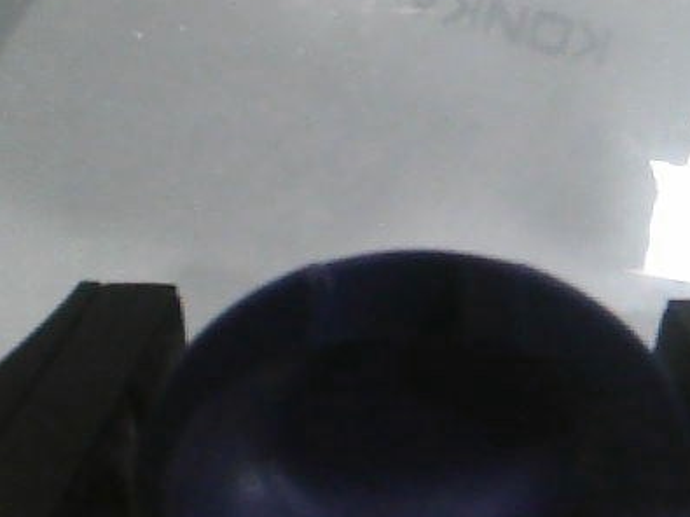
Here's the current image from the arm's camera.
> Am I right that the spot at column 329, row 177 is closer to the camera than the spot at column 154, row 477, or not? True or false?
false
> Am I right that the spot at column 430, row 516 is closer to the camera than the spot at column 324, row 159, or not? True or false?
true
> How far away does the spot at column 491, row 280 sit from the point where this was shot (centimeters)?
That's 8.4 cm.
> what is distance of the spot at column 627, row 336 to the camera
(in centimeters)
Somewhere near 8.5 cm.
